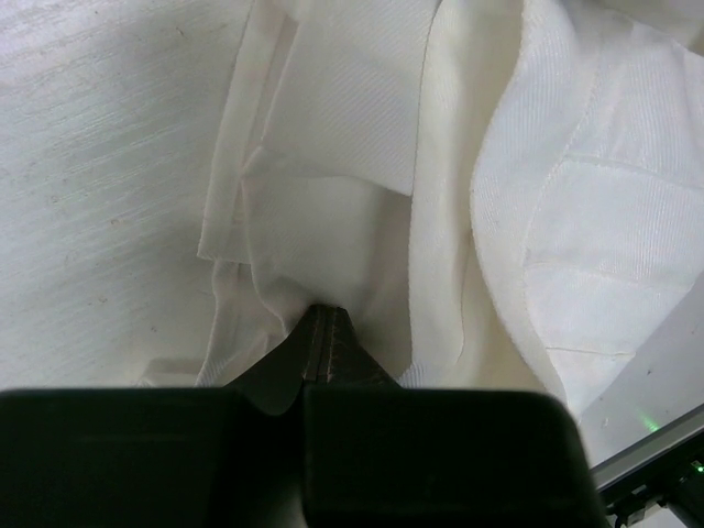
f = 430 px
Operator: From where this photo was taken, how far away is the point at x=28, y=83 (mm)? Return JSON.
Robot: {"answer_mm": 88}
Operator: how far is it the point at x=28, y=83 to the point at x=524, y=316
I need it in mm. Return JSON.
Robot: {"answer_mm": 179}
Operator: 74 mm: is the point at x=231, y=340 farther than that from the camera? Return JSON.
Robot: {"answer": true}
